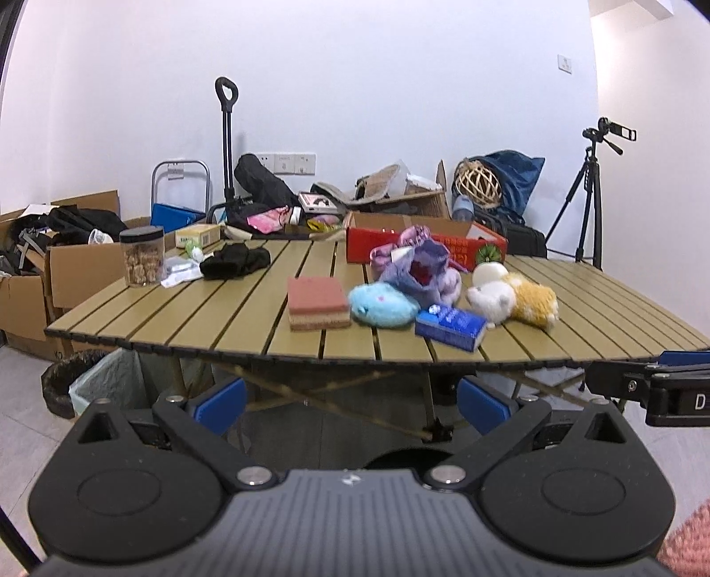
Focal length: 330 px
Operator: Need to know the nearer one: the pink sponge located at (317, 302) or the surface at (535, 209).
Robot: pink sponge located at (317, 302)
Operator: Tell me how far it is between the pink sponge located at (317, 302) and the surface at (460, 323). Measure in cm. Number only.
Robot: 16.8
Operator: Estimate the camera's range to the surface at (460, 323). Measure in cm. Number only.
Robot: 36.3
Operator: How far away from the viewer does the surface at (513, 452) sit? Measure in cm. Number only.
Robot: 6.8
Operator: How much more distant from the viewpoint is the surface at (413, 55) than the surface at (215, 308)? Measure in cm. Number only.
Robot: 70.0
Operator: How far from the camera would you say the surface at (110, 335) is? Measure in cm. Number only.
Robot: 33.6
